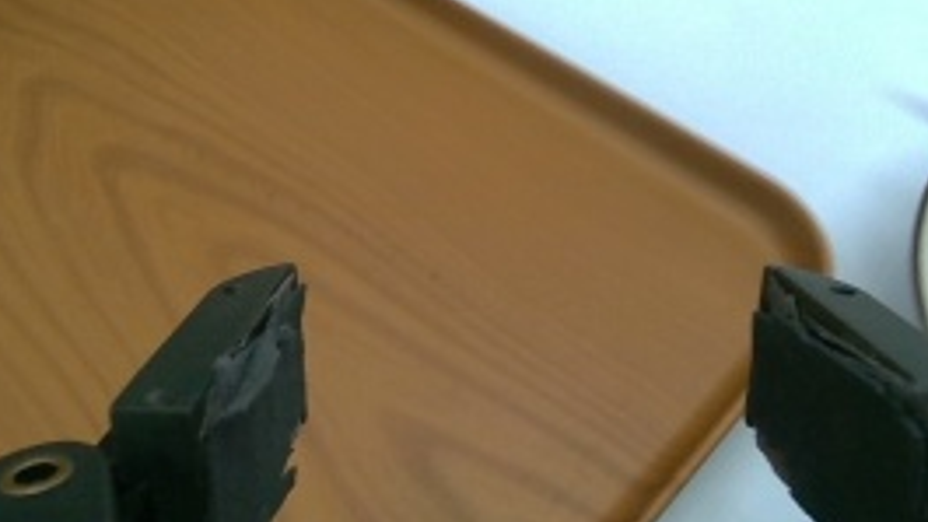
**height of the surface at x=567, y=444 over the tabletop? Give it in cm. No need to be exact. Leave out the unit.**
0

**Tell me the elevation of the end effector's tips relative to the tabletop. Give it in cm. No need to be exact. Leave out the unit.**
8

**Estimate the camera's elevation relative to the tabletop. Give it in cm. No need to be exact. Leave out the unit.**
18

